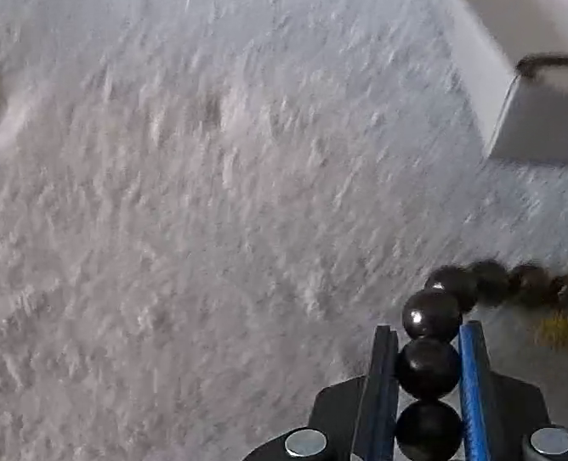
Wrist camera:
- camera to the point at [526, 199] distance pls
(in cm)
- 17.0 cm
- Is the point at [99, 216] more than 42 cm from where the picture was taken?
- no
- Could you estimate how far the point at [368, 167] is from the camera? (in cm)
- 18.0 cm
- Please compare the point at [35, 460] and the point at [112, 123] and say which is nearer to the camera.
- the point at [35, 460]
